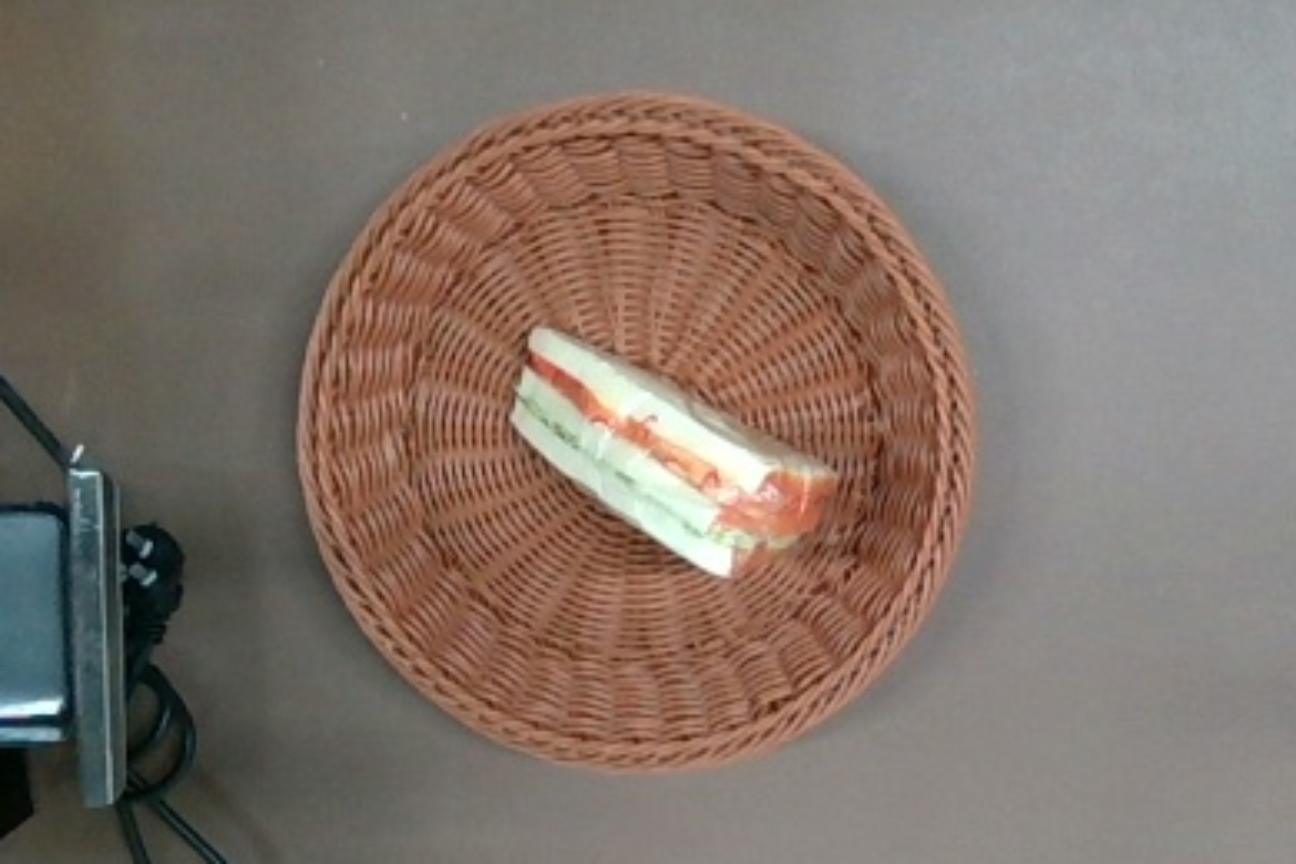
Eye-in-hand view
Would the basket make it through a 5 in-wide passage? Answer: no
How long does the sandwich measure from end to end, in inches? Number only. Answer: 5.8
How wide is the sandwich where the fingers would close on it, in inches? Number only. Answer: 2.3
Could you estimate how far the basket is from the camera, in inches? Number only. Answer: 23.6
